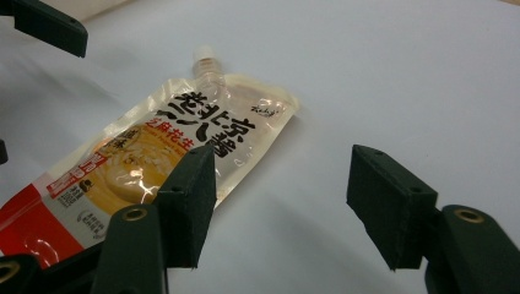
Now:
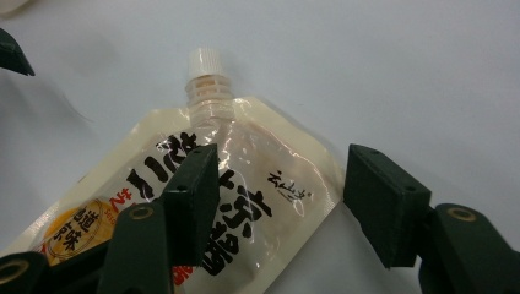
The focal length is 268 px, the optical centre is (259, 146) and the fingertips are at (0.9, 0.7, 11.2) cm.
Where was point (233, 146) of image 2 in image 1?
[226, 99]
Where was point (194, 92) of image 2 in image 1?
[199, 68]
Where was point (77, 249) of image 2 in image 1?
[126, 146]
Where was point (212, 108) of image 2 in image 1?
[211, 77]
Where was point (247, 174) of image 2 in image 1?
[237, 111]
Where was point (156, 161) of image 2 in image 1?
[176, 105]
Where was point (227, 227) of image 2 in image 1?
[227, 135]
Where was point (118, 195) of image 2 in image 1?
[151, 120]
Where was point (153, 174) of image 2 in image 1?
[175, 110]
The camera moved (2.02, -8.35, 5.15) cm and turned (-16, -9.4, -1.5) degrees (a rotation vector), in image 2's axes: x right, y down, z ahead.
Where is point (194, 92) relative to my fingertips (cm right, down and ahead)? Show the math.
In image 1: (199, 68)
Lens distortion: small
Without the rotation = (199, 68) rotated by (16, 9.4, 1.5) degrees = (243, -21)
Parallax in y = -21 - 92 = -113 px
Pixels from centre = -21 - 146 = -167 px
Depth = (focal length * move down - pixels from centre * move ahead) / parallax = (268 * (-8.35) - (-167) * 5.15) / (-113) = (-2237.8 - (-860.05)) / (-113) = -1377.75 / (-113) = 12.2 cm
Right of the camera = (x - centre x) * depth / focal length = (194 - 259) * 12.2 / 268 = -3.0 cm
Down from the camera = (y - centre y) * depth / focal length = (92 - 146) * 12.2 / 268 = -2.5 cm
Offset = (right, down, depth) - fingertips = (-3.0, -2.5, 12.2) - (0.9, 0.7, 11.2) = (-3.9, -3.2, 1.0) cm
Between the fingers? no
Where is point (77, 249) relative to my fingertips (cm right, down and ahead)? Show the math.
In image 1: (126, 146)
Lens distortion: small
Without the rotation = (126, 146) rotated by (16, 9.4, 1.5) degrees = (174, 69)
Parallax in y = 69 - 249 = -180 px
Pixels from centre = 69 - 146 = -77 px
Depth = (focal length * move down - pixels from centre * move ahead) / parallax = (268 * (-8.35) - (-77) * 5.15) / (-180) = (-2237.8 - (-396.55)) / (-180) = -1841.25 / (-180) = 10.2 cm
Right of the camera = (x - centre x) * depth / focal length = (77 - 259) * 10.2 / 268 = -6.9 cm
Down from the camera = (y - centre y) * depth / focal length = (249 - 146) * 10.2 / 268 = 3.9 cm
Offset = (right, down, depth) - fingertips = (-6.9, 3.9, 10.2) - (0.9, 0.7, 11.2) = (-7.8, 3.2, -1.0) cm
Between the fingers? no
